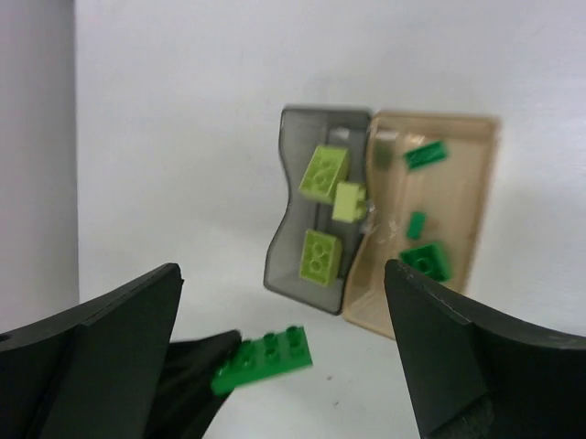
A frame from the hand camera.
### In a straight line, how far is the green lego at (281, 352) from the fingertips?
Roughly 101 mm.

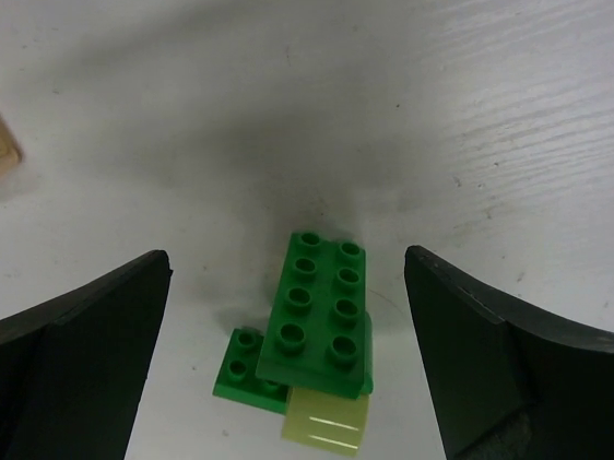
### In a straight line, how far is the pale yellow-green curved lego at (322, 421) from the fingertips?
Roughly 74 mm.

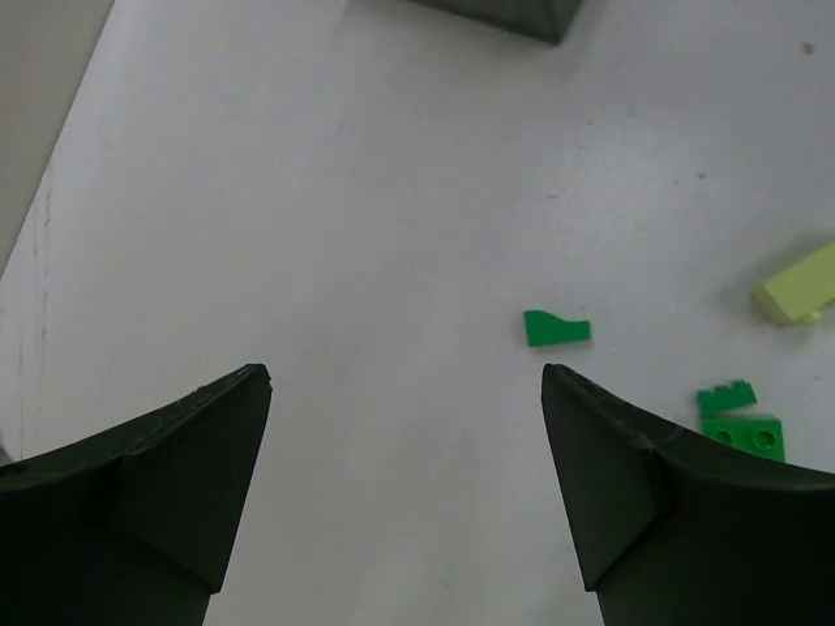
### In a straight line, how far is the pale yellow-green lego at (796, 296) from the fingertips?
Roughly 170 mm.

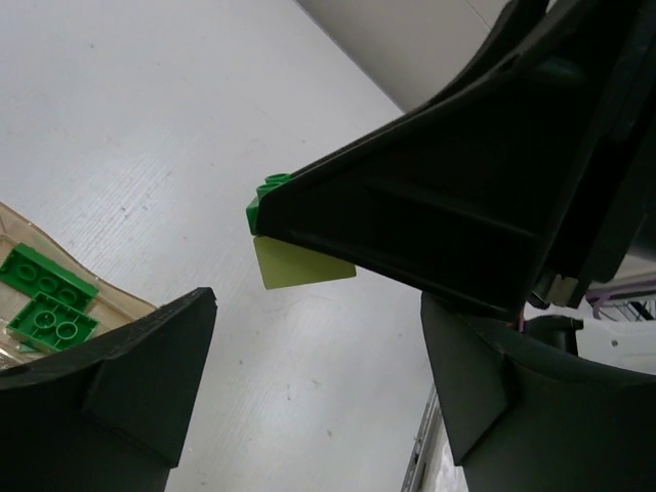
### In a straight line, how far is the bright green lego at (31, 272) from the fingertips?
Roughly 261 mm.

